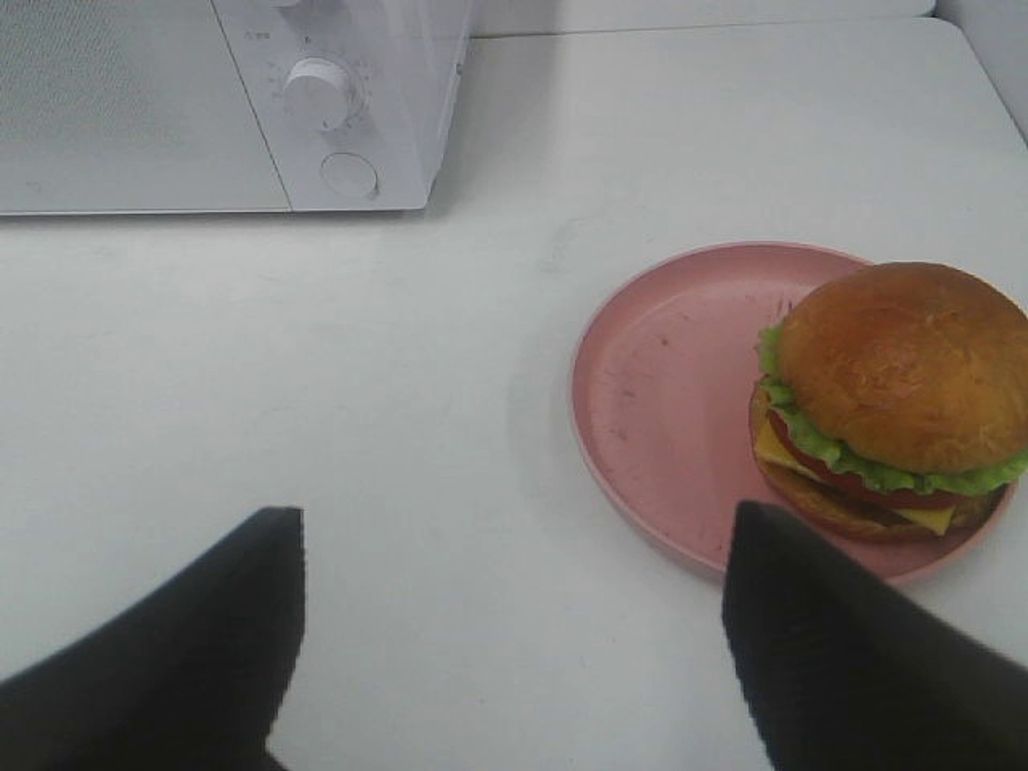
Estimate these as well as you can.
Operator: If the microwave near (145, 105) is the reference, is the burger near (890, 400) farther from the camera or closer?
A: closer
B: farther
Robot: A
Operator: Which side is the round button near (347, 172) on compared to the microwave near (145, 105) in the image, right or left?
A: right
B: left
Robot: A
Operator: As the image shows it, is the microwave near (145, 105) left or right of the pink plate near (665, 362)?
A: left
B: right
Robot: A
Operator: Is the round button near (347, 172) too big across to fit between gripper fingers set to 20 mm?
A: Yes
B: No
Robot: A
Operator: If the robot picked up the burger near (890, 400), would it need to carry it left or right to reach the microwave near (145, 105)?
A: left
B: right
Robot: A
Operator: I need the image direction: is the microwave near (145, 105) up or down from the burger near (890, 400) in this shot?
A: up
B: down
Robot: A
